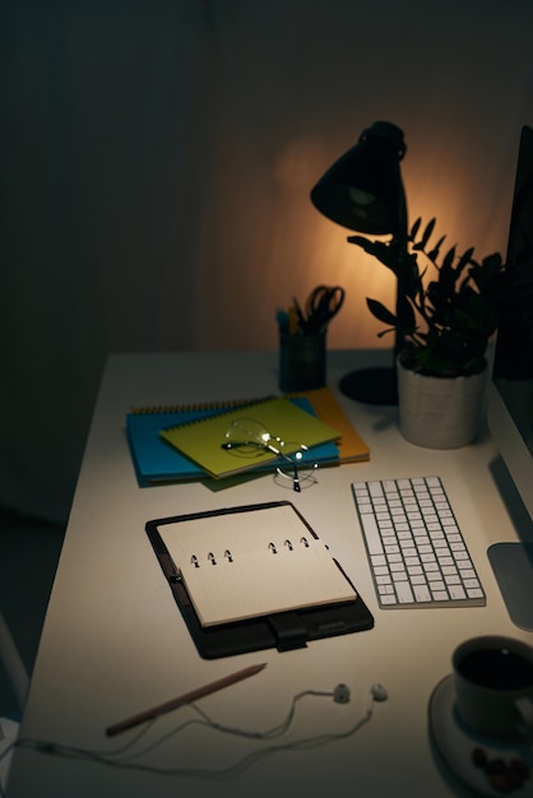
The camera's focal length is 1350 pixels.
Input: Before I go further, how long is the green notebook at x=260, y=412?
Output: Approximately 23 cm.
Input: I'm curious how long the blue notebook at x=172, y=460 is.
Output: Approximately 27 cm.
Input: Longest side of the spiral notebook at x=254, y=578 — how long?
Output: Approximately 26 cm.
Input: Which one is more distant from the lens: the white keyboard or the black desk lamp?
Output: The black desk lamp.
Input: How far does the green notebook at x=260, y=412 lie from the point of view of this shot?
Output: Approximately 191 cm.
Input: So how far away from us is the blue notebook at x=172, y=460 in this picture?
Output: Approximately 177 cm.
